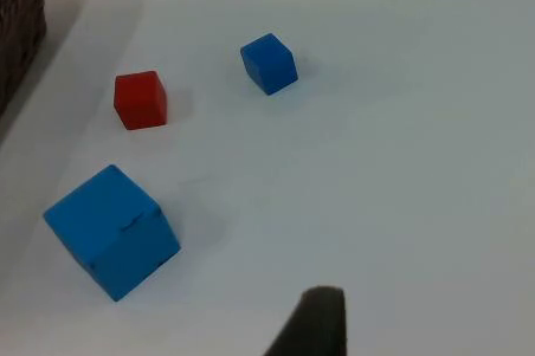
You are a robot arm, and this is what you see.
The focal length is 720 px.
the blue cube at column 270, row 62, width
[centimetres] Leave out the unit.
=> 3.7
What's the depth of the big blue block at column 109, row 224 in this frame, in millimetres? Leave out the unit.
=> 413
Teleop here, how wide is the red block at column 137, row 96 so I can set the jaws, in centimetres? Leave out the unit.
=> 3.7
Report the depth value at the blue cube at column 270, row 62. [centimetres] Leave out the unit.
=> 52.7
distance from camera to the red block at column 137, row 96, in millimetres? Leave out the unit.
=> 511
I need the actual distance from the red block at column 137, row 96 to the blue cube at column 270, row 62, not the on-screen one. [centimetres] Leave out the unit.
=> 9.6
